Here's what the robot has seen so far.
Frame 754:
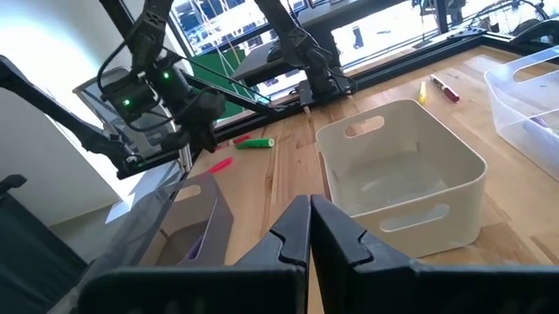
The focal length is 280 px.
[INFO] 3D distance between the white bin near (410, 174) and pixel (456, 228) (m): 0.13
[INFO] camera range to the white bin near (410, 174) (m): 0.37
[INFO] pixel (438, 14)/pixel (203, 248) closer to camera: pixel (203, 248)
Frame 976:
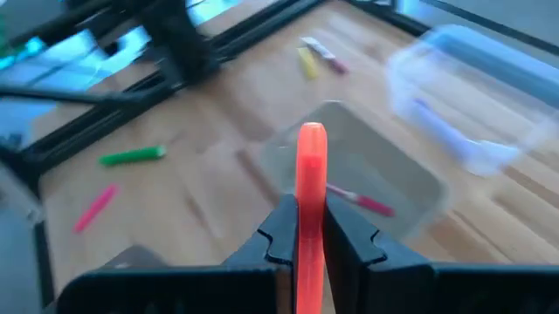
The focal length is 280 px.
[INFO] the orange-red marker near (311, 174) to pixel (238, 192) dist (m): 0.34
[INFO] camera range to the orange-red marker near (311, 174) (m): 0.10
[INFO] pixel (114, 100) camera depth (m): 0.53
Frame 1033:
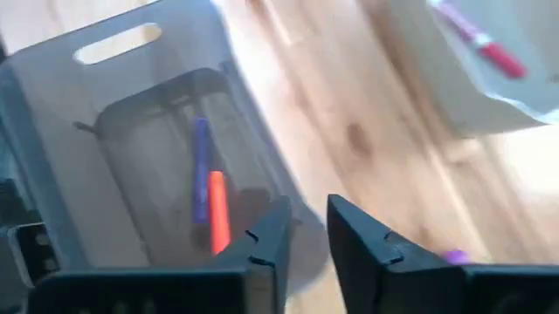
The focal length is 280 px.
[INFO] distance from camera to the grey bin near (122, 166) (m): 0.23
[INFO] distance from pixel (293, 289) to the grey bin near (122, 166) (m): 0.17
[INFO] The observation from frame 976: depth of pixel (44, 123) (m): 0.58
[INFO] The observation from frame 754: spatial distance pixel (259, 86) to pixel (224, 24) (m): 2.56
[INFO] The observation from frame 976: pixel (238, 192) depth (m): 0.43
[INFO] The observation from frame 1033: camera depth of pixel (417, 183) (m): 0.26
